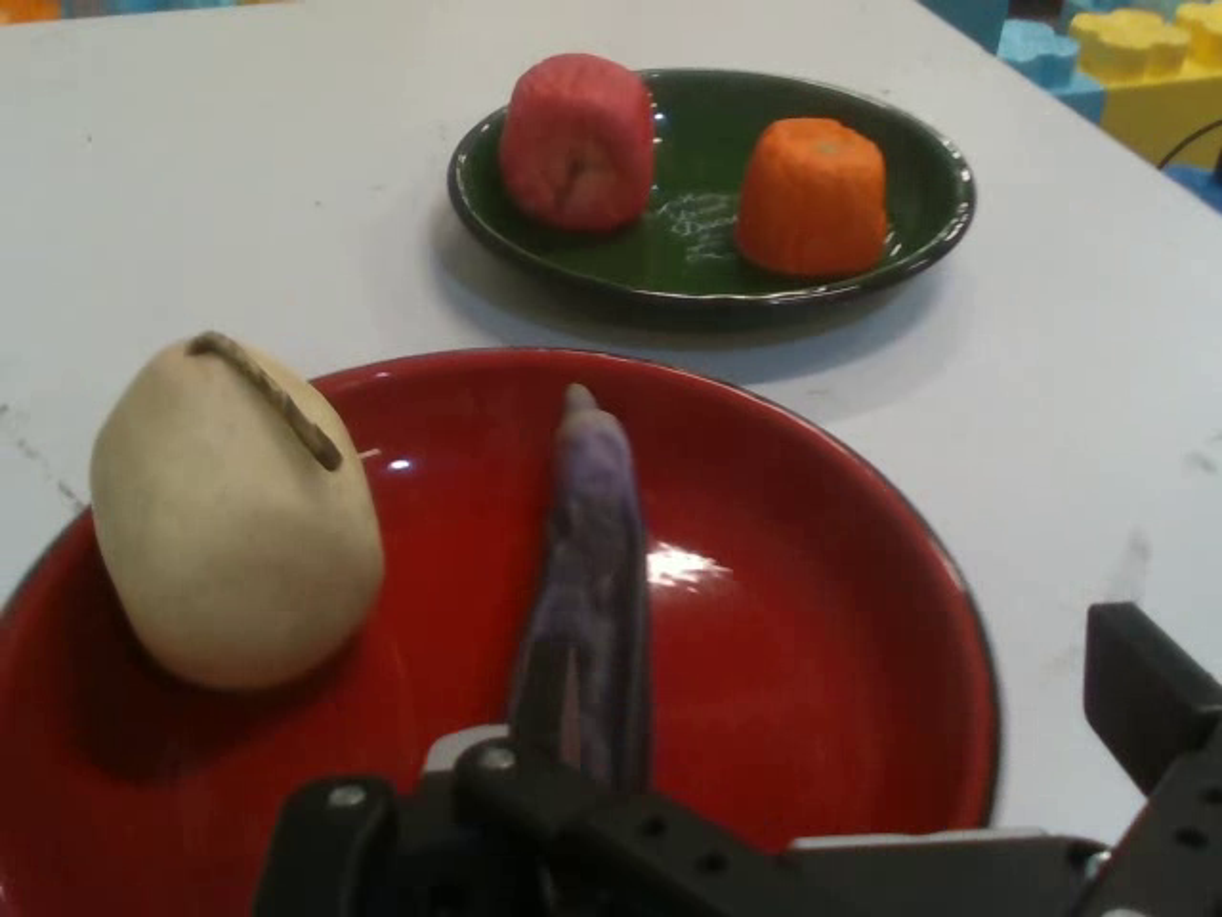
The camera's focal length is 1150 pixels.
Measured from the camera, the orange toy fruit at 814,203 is 459 mm away.
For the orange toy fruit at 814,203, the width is 57 mm.
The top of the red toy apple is 64 mm above the table.
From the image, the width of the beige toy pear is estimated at 63 mm.
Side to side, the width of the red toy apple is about 64 mm.
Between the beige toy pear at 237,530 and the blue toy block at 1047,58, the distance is 1236 mm.
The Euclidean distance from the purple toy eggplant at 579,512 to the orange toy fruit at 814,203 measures 204 mm.
